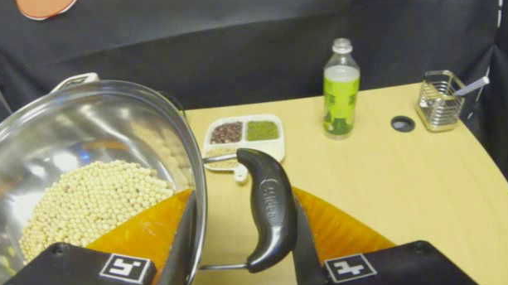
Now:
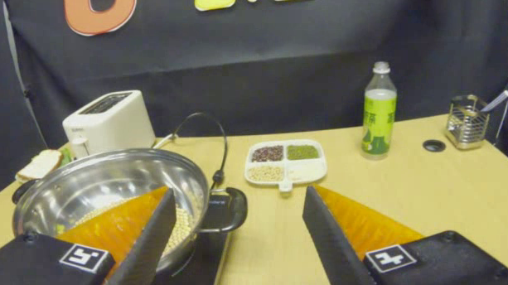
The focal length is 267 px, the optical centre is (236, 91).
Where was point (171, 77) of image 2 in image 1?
[127, 51]
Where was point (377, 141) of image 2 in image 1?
[338, 122]
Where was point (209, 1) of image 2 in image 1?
out of view
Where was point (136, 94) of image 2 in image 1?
[91, 80]
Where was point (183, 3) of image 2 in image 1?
out of view
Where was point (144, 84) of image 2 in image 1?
[103, 62]
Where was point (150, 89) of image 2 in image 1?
[109, 66]
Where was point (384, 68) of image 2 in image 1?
[346, 47]
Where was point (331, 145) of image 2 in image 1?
[291, 121]
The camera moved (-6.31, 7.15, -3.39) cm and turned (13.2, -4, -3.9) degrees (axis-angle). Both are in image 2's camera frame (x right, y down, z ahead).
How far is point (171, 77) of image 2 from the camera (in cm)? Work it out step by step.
Match in image 1: (127, 51)
Lens distortion: too large to triangulate
Estimated depth: about 77.9 cm
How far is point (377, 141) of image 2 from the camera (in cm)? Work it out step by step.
Match in image 1: (338, 122)
Lens distortion: too large to triangulate
Estimated depth: about 46.6 cm
